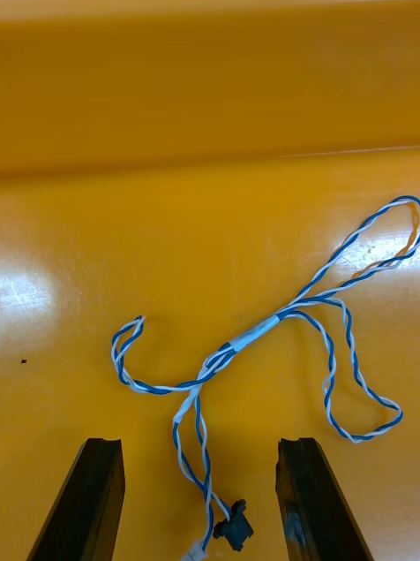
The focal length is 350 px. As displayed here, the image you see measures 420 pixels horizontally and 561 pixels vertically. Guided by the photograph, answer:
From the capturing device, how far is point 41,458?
0.402ft

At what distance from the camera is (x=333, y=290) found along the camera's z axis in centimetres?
13.2

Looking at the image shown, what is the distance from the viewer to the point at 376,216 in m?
0.135

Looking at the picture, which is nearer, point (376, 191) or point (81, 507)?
point (81, 507)

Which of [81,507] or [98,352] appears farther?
[98,352]

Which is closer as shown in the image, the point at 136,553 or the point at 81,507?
the point at 81,507

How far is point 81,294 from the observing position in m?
0.127

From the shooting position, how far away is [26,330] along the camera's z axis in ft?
0.410

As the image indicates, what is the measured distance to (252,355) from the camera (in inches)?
5.13

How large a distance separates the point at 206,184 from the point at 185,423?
89mm

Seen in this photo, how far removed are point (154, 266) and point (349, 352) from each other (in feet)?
0.264

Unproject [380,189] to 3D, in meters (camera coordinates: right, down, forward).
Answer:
(0.066, -0.035, 0.136)

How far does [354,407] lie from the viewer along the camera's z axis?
0.132m

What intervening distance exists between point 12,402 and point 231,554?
9.6cm

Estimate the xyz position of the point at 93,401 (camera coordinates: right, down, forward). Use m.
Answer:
(-0.042, 0.044, 0.125)

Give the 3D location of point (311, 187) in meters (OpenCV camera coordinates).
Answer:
(0.039, -0.036, 0.135)

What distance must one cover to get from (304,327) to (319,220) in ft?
0.136

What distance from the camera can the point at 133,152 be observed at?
0.123 metres

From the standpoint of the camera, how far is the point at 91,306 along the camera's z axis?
0.128 m

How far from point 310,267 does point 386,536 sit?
4.05 inches
